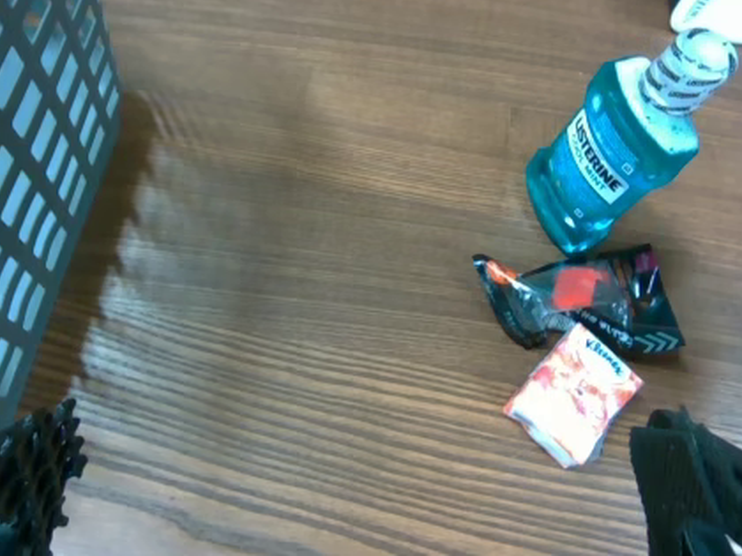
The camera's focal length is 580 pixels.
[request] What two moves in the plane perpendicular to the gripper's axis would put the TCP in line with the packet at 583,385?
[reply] You'd move 139mm to the right and 160mm down.
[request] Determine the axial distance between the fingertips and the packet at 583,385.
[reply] 203mm forward.
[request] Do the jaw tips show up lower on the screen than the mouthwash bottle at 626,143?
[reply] Yes.
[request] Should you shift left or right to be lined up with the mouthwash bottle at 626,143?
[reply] Right, that's it.
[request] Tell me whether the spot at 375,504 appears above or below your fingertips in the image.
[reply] The spot at 375,504 appears below the fingertips in the image.
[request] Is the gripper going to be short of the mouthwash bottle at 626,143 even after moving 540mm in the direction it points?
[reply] no
